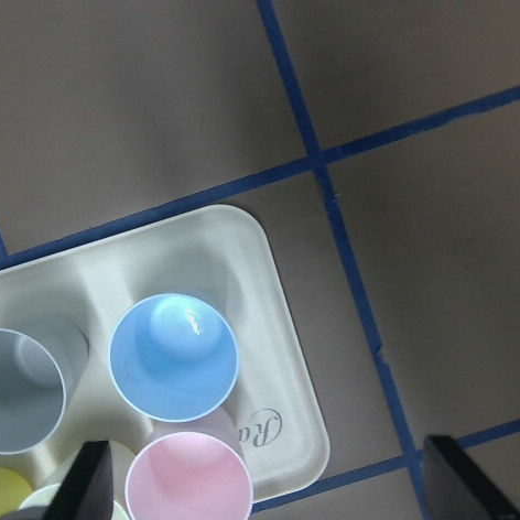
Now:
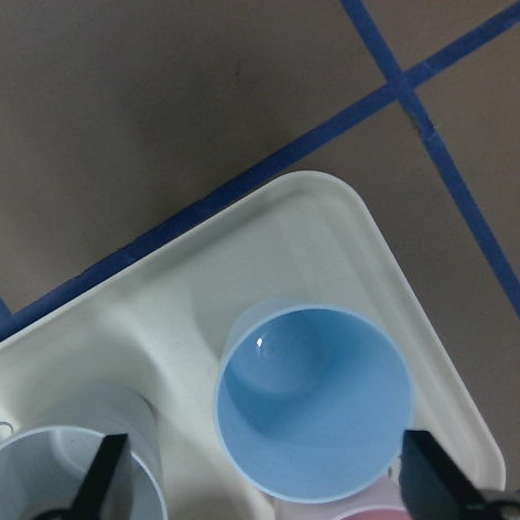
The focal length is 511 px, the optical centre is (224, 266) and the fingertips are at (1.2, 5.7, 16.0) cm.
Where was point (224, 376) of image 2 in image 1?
[124, 327]
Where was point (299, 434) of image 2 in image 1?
[173, 382]
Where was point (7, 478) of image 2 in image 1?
out of view
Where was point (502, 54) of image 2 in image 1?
[398, 154]
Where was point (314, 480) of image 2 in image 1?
[167, 408]
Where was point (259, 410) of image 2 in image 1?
[157, 361]
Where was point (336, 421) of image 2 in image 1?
[201, 380]
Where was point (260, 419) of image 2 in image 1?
[153, 365]
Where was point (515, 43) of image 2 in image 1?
[409, 148]
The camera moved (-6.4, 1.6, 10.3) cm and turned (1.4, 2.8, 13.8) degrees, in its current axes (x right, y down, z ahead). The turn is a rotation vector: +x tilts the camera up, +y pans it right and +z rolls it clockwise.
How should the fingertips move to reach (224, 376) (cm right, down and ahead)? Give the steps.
In image 1: (124, 327)
Lens distortion: small
Corrected for the turn = (124, 327) rotated by (-1.4, -2.8, -13.8) degrees = (117, 366)
Parallax in x = 117 − 224 = -107 px
Pixels from centre = 117 − 224 = -107 px
Depth = (focal length × move right − pixels from centre × move ahead) ÷ parallax = (511 × (-6.4) − (-107) × 10.3) ÷ (-107) = (-3270.4 − (-1102.1)) ÷ (-107) = -2168.3 ÷ (-107) = 20.3 cm
Right of the camera = (x − centre x) × depth ÷ focal length = (224 − 224) × 20.3 ÷ 511 = 0.0 cm
Down from the camera = (y − centre y) × depth ÷ focal length = (376 − 266) × 20.3 ÷ 511 = 4.4 cm
Offset = (right, down, depth) − fingertips = (0.0, 4.4, 20.3) − (1.2, 5.7, 16.0) = (-1.2, -1.3, 4.3) cm
Between the fingers? no
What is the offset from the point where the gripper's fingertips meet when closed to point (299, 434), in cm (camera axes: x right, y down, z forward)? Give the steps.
In image 1: (173, 382)
Lens distortion: small
Corrected for the turn = (173, 382) rotated by (-1.4, -2.8, -13.8) degrees = (179, 408)
Parallax in x = 179 − 299 = -120 px
Pixels from centre = 179 − 224 = -45 px
Depth = (focal length × move right − pixels from centre × move ahead) ÷ parallax = (511 × (-6.4) − (-45) × 10.3) ÷ (-120) = (-3270.4 − (-463.5)) ÷ (-120) = -2806.9 ÷ (-120) = 23.4 cm
Right of the camera = (x − centre x) × depth ÷ focal length = (299 − 224) × 23.4 ÷ 511 = 3.4 cm
Down from the camera = (y − centre y) × depth ÷ focal length = (434 − 266) × 23.4 ÷ 511 = 7.7 cm
Offset = (right, down, depth) − fingertips = (3.4, 7.7, 23.4) − (1.2, 5.7, 16.0) = (2.2, 2.0, 7.4) cm
Between the fingers? no
